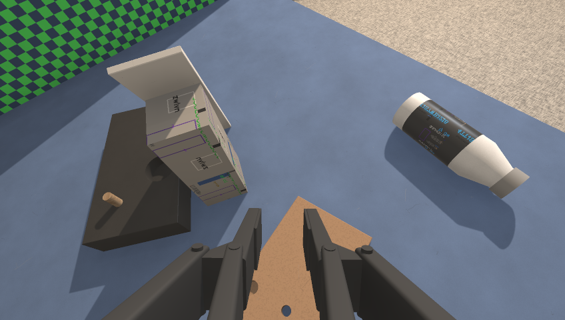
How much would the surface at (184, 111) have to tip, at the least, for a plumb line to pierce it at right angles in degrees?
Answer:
0
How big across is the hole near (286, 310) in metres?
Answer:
0.009
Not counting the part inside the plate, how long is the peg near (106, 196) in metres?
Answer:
0.018
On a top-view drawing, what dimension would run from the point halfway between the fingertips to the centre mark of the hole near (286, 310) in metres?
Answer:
0.043
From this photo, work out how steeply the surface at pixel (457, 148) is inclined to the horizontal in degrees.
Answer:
46
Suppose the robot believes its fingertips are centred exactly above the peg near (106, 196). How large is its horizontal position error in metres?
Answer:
0.200
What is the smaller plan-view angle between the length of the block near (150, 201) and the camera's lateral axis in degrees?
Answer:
79
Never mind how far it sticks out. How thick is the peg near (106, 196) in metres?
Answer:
0.009
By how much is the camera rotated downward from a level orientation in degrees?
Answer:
57
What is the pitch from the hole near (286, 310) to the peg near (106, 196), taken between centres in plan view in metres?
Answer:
0.207
